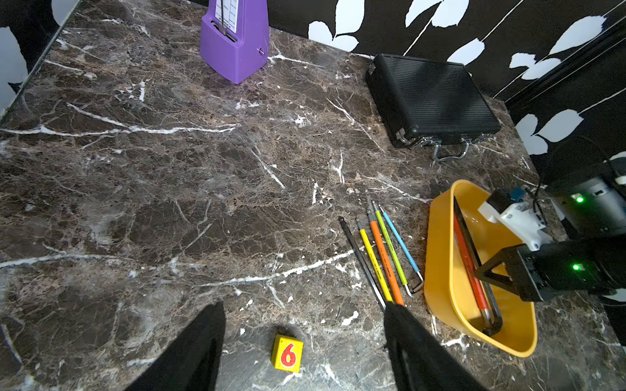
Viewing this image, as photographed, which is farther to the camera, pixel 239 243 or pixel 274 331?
pixel 239 243

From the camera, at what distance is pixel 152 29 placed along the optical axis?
1.341 feet

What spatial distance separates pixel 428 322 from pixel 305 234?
23.7 cm

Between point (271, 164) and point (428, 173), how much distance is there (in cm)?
34.1

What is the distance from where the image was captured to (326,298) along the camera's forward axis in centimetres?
31.6

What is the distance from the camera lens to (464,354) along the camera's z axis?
13.67 inches

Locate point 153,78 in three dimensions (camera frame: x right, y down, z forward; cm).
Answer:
(-26.3, -17.8, 37.0)

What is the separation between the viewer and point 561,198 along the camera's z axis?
245mm

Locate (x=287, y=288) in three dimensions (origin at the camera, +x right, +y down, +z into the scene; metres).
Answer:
(-0.031, 0.128, 0.306)

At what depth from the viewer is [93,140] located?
0.305 meters

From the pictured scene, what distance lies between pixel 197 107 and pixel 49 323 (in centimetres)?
31.1

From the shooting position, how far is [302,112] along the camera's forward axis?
439mm

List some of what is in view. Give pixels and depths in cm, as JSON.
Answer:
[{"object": "black hex key", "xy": [495, 315], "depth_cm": 37.1}, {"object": "yellow storage box", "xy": [436, 257], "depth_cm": 35.5}, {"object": "red hex key", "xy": [469, 267], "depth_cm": 40.0}]

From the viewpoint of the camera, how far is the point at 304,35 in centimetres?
55.7

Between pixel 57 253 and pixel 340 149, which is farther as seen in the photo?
pixel 340 149

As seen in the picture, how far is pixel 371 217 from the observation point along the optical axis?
0.383 m

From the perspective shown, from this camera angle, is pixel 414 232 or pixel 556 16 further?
pixel 556 16

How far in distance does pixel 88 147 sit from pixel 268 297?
0.314 m
